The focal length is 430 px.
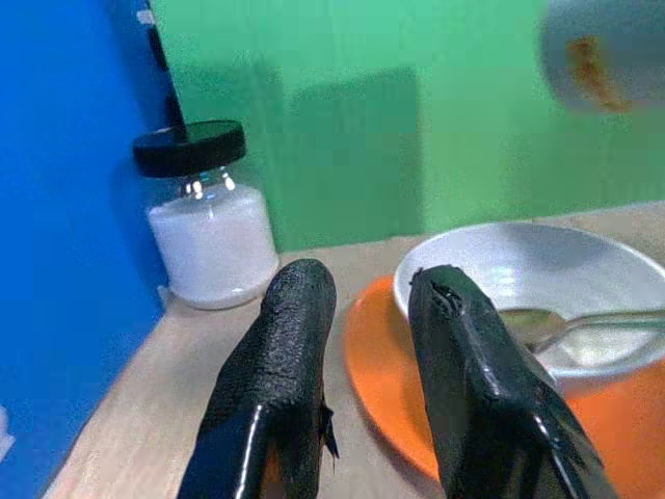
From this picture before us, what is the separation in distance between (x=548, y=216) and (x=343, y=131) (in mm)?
262

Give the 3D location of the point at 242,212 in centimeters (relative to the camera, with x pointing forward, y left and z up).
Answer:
(38.6, 8.5, 3.1)

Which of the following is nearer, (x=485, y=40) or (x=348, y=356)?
(x=348, y=356)

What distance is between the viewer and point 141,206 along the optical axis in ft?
1.303

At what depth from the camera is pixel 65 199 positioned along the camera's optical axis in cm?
30.9

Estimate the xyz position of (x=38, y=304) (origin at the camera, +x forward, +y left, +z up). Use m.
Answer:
(0.275, 0.193, -0.037)

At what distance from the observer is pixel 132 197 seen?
0.386m

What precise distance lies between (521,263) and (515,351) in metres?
0.284

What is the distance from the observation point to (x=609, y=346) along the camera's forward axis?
242 millimetres

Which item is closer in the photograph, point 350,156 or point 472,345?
point 472,345

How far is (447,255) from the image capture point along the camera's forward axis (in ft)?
1.084

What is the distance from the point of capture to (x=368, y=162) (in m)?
0.452

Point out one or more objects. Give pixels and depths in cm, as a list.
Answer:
- bowl [540, 280]: 31.6 cm

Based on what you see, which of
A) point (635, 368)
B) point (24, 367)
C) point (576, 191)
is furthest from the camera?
point (576, 191)

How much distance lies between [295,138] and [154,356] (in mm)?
243

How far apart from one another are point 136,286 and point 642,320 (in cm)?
37.3

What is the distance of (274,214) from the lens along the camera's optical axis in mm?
469

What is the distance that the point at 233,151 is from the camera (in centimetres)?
35.8
